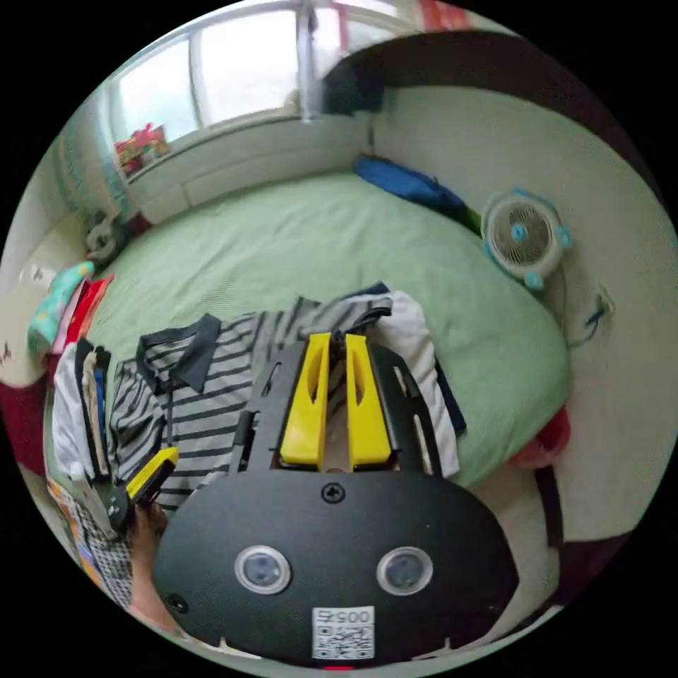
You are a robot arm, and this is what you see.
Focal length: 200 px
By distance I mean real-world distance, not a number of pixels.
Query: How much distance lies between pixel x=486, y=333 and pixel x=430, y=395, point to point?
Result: 0.224 m
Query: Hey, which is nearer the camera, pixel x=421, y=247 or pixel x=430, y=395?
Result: pixel x=430, y=395
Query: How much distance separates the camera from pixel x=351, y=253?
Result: 0.519 m
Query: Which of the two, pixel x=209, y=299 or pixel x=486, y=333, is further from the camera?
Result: pixel x=209, y=299
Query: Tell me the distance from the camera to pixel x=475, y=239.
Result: 0.585 m
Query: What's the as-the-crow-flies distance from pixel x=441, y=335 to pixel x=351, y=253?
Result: 0.326 m
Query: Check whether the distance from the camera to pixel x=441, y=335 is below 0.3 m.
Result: no
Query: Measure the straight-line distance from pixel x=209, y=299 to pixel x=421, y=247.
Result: 0.625 m
